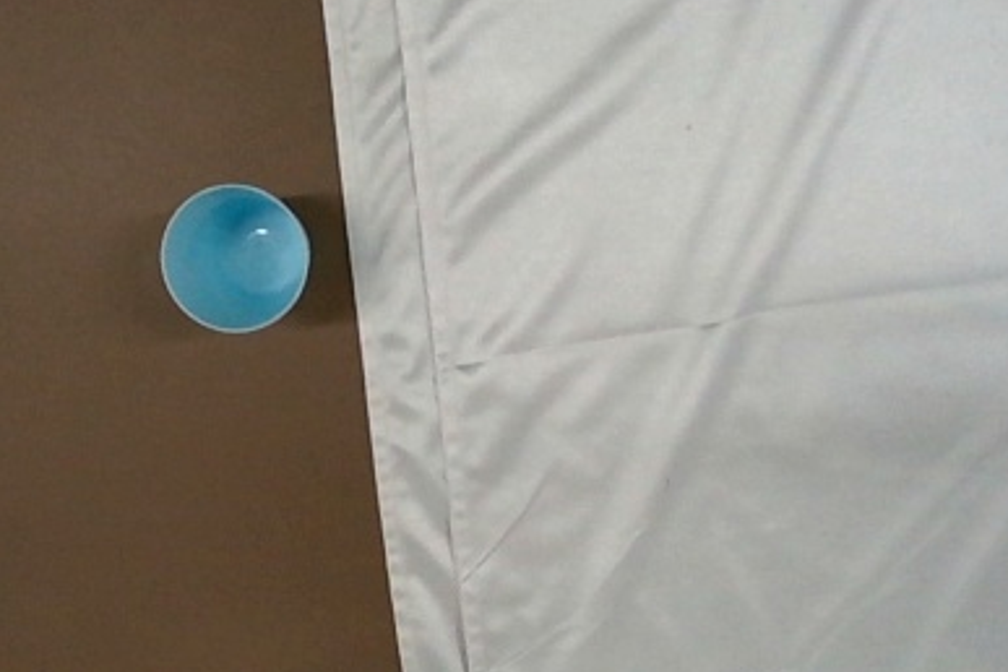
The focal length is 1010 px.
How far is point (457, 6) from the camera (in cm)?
57.0
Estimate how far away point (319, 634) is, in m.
0.645
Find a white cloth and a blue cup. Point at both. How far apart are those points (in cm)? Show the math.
White cloth: pixel (785, 87), depth ≈ 57.2 cm
Blue cup: pixel (235, 246), depth ≈ 60.1 cm
Difference across the image ≈ 32.9 cm
Depth difference = 60.1 - 57.2 = 2.9 cm
Total distance = √(difference across the image² + depth difference²) = √(32.9² + 2.9²) = 33.0 cm
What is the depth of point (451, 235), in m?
0.595
